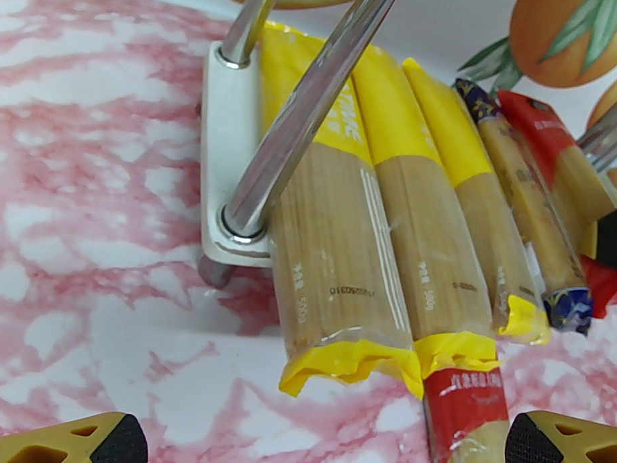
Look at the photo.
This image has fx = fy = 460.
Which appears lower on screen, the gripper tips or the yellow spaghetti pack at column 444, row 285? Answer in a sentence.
In the photo, the gripper tips appear lower than the yellow spaghetti pack at column 444, row 285.
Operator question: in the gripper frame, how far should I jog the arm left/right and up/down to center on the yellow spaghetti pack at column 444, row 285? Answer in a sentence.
In the tool frame, pointing the fingers straight at the yellow spaghetti pack at column 444, row 285 calls for a shift of 8.4 cm right and 7.2 cm down.
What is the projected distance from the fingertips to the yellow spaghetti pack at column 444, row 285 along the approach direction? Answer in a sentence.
The approach depth from the fingertips to the yellow spaghetti pack at column 444, row 285 is about 15.3 cm.
